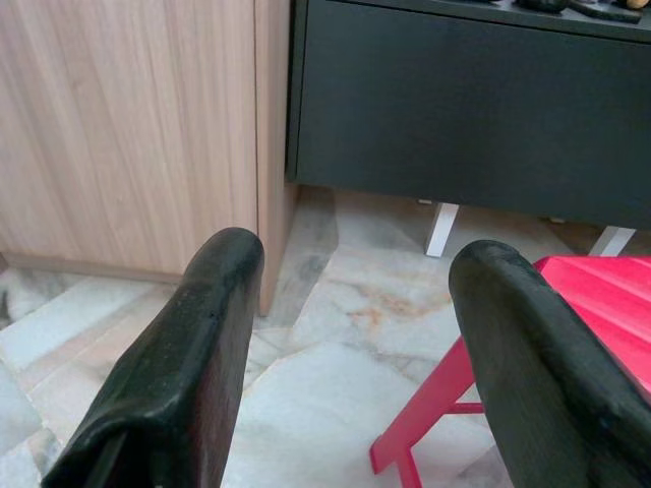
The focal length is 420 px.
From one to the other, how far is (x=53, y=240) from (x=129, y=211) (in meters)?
0.186

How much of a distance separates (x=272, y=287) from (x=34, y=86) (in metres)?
0.513

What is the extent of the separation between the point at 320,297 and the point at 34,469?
1.833ft

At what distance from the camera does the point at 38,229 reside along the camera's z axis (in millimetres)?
744

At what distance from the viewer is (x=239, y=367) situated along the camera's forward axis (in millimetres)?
88

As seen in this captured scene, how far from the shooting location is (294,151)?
795mm

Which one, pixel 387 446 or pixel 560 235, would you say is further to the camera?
pixel 560 235

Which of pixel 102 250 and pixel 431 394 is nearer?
pixel 431 394

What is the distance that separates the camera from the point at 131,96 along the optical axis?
22.49 inches

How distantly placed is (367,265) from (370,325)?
0.598 feet

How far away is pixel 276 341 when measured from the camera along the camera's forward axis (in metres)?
0.812

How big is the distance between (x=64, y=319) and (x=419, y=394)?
683mm

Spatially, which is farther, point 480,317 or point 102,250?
point 102,250

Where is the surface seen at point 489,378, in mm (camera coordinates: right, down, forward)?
(34, 29, 87)

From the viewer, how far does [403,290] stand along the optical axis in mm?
954

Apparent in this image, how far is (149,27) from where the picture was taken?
51.4 cm

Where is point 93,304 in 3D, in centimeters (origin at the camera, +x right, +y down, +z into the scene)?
(-47.6, 12.8, 82.2)

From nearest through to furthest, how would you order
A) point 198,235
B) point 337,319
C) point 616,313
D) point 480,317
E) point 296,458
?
point 480,317
point 616,313
point 296,458
point 198,235
point 337,319

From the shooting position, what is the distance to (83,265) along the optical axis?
0.801 m

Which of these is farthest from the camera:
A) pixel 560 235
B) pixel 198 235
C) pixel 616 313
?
pixel 560 235

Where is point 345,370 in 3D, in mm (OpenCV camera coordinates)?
(29, 245, 778)

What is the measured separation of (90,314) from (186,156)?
16.27 inches

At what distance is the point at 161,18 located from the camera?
506 millimetres
